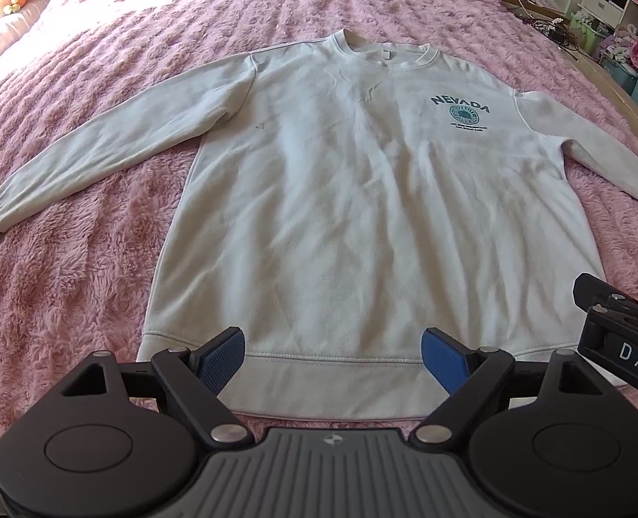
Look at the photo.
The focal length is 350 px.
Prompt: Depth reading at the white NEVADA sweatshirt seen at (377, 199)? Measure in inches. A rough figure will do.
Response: 13 inches

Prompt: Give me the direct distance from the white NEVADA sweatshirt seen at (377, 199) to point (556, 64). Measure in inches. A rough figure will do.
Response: 30 inches

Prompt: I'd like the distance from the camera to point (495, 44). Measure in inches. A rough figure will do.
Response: 25 inches

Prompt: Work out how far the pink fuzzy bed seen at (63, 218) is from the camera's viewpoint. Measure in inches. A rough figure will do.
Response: 13 inches

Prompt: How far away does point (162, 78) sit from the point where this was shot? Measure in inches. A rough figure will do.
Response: 18 inches

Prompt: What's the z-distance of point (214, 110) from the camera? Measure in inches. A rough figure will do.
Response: 16 inches

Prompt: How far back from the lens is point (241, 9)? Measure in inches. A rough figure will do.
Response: 28 inches

